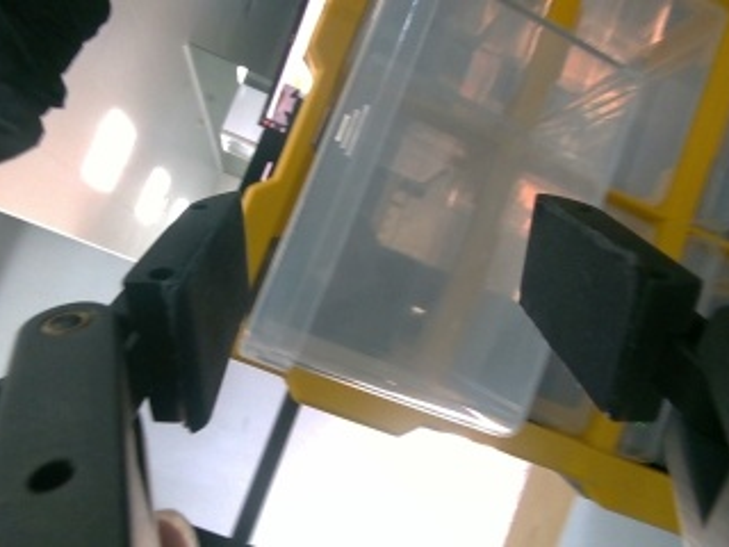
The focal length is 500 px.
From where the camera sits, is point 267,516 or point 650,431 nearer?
point 650,431

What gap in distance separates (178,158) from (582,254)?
2208mm

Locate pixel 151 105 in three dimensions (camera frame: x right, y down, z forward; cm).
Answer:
(-89.7, -70.5, 205.1)

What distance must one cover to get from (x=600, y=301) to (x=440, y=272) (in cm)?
10.3

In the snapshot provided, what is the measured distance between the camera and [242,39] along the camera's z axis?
8.087 feet

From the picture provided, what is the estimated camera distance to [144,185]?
1.928 m

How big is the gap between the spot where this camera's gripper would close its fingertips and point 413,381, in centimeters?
9.8

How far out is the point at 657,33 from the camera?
25.6 cm

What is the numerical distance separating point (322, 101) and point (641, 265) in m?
0.162

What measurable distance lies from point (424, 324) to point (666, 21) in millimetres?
210

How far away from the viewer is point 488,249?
19.7cm

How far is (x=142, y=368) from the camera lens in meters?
0.081

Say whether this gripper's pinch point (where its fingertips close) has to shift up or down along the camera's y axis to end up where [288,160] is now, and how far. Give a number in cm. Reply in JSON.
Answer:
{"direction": "up", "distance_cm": 4.3}

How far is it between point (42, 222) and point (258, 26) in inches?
59.57

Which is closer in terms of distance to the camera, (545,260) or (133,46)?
(545,260)

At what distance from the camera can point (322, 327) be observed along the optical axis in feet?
0.615

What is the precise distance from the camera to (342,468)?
120.5 centimetres

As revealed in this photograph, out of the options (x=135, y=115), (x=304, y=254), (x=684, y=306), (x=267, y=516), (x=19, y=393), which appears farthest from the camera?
(x=135, y=115)

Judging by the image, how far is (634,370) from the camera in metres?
0.086

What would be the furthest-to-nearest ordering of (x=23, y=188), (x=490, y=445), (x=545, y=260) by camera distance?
(x=23, y=188), (x=490, y=445), (x=545, y=260)

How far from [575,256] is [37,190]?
6.525 feet

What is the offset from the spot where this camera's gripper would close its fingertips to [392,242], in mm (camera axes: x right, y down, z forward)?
(9, -7, 84)

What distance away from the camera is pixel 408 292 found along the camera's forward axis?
0.630ft

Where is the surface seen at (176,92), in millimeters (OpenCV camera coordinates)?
(-832, -802, 2160)

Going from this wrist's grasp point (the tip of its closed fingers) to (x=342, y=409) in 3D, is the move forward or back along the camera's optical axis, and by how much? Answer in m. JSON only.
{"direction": "forward", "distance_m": 0.102}

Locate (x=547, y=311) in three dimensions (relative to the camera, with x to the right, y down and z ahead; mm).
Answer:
(42, 9, 113)

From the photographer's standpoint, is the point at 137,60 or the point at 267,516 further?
the point at 137,60
